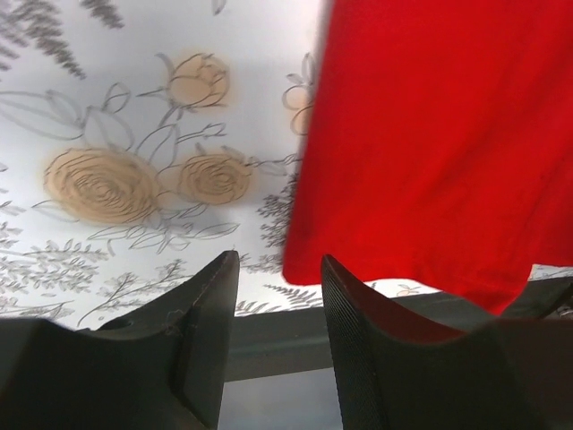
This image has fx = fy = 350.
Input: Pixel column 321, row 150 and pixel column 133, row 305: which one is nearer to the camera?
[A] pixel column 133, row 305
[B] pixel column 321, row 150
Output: [B] pixel column 321, row 150
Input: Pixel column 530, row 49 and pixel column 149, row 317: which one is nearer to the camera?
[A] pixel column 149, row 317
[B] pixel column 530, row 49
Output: [A] pixel column 149, row 317
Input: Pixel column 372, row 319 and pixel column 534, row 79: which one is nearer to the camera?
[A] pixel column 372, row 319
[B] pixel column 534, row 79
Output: [A] pixel column 372, row 319
